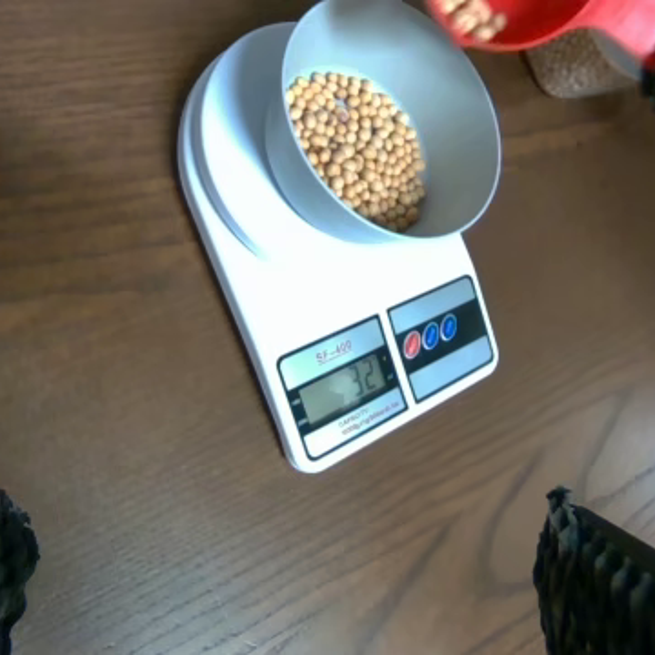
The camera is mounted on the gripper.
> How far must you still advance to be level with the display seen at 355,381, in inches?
7.8 in
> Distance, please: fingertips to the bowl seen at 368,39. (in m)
0.273 m
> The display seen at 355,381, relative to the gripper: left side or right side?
right
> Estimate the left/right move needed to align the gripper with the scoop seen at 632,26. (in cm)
11.8 cm right
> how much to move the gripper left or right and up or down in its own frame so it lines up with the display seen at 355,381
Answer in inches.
1.4 in right / 3.6 in down
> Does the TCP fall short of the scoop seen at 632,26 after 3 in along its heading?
yes
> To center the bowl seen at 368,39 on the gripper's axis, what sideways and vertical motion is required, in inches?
1.6 in right / 2.8 in up
